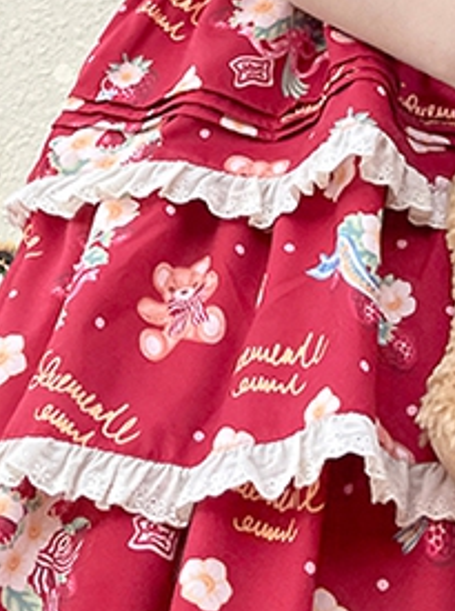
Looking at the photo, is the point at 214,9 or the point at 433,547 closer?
the point at 433,547

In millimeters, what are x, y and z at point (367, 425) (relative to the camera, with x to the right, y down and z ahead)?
(70, 60, 825)

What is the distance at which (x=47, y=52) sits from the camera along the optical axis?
271 cm

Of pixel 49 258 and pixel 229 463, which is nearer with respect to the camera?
pixel 229 463

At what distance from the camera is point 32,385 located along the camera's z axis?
0.94 meters

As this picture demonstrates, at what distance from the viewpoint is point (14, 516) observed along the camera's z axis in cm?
93

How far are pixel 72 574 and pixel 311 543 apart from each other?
15 centimetres

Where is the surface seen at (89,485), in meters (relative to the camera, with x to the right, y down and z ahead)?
(-0.07, 0.10, 0.90)

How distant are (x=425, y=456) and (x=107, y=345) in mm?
193

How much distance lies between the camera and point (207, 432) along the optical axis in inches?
36.0

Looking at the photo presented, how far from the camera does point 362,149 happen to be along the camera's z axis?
883 mm

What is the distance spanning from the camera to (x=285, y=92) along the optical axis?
100cm

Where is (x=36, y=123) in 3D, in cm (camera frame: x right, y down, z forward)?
(-31, -30, 270)

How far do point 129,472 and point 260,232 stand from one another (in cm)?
16

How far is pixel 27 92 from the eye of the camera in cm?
271

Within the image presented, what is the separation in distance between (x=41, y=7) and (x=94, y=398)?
6.17 feet

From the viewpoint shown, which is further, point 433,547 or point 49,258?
point 49,258

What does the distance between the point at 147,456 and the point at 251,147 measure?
198mm

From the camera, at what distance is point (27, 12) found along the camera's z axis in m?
2.71

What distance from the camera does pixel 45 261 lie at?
1030 millimetres

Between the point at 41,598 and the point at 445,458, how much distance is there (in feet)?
0.81
